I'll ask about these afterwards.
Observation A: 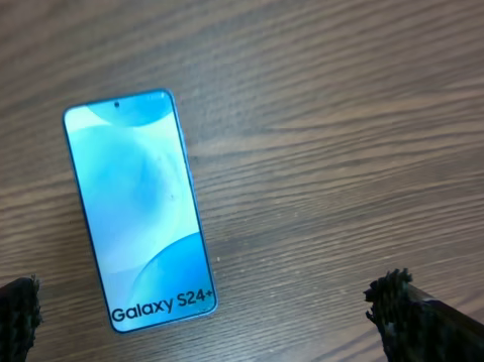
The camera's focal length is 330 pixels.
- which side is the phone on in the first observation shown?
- left
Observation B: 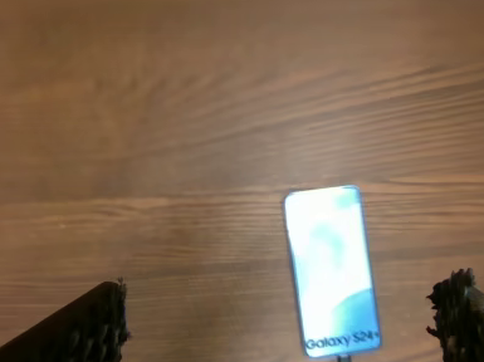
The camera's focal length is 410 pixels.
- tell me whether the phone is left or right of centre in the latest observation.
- right
